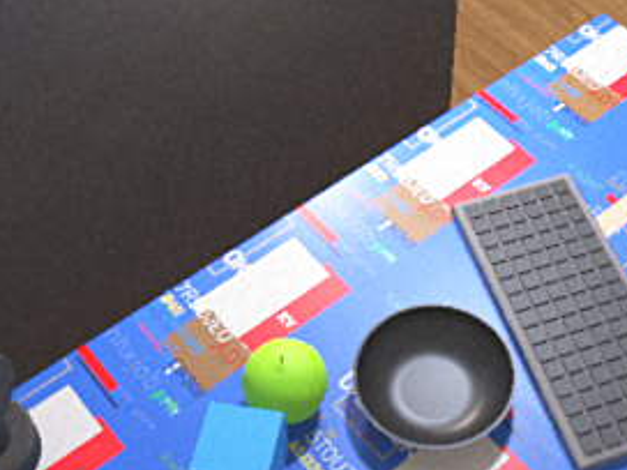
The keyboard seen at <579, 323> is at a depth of 1040 mm.
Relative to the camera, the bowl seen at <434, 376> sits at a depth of 1031 mm.
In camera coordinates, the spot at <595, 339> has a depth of 1029 mm.
